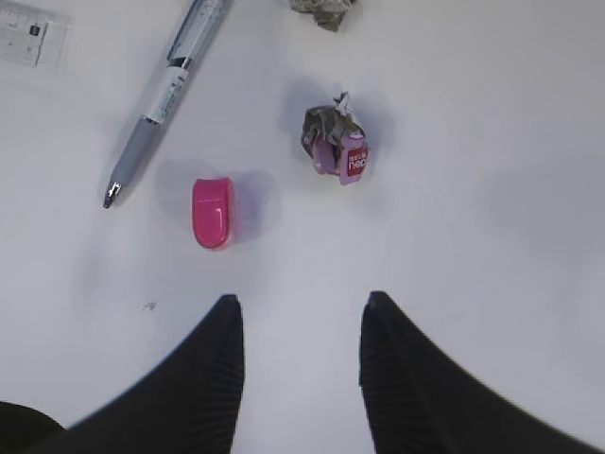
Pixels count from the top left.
The range from the camera to the spot at pixel <260, 21> is 271 millimeters.
distance from the spot at pixel <260, 21> to the spot at pixel <508, 278> is roughly 210 millimeters
The spot at pixel <332, 315> lies at a distance from the spot at pixel <329, 269> of about 28 millimeters.
In this photo, of the spot at pixel <332, 315> and the spot at pixel <374, 364>, the more distant one is the spot at pixel <332, 315>.
Going straight from the spot at pixel <23, 77> to the spot at pixel <374, 364> covers 264 millimeters.
Relative to the camera, the spot at pixel <458, 235> sits at a depth of 277 millimeters.
